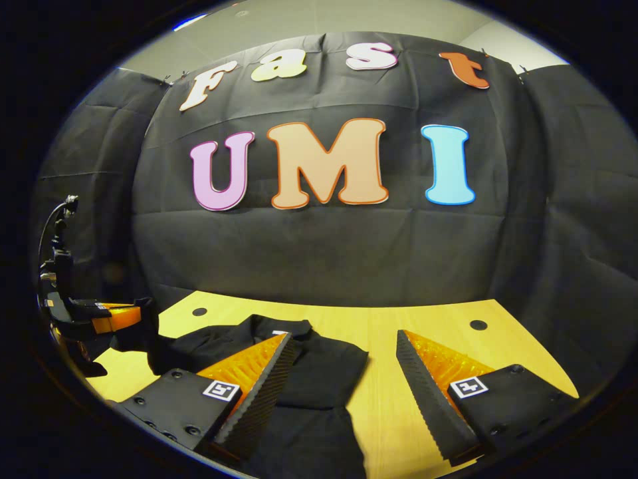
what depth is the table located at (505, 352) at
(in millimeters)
304 millimeters
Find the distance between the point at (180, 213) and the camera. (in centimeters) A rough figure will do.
74 centimeters
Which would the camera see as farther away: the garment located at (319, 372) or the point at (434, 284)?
the point at (434, 284)
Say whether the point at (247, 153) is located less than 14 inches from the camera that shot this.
no
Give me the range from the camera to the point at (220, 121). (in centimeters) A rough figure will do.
66 centimeters
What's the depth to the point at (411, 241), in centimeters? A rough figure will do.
62 centimeters
